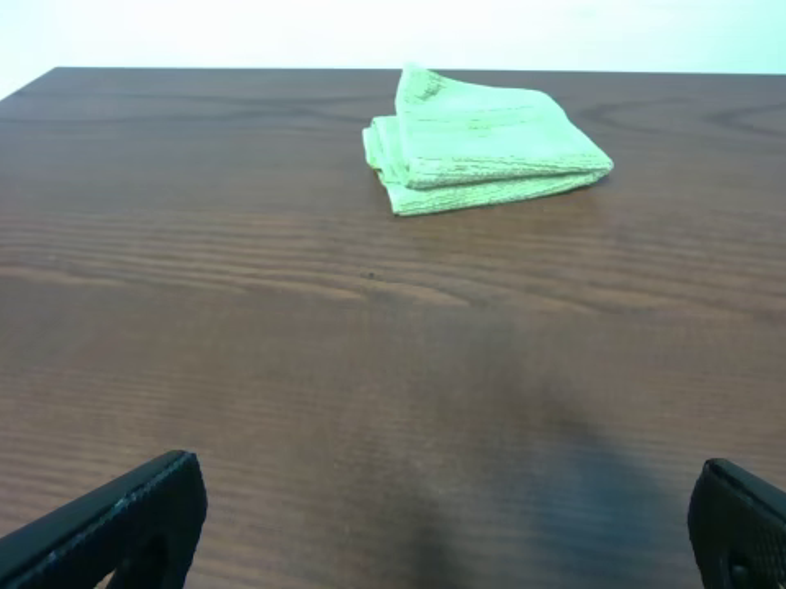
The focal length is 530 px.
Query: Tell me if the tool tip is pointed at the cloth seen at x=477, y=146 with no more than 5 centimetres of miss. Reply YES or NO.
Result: YES
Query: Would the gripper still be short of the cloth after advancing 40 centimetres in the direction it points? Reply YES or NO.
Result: NO
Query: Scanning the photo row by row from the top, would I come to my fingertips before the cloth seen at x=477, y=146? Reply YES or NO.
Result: NO
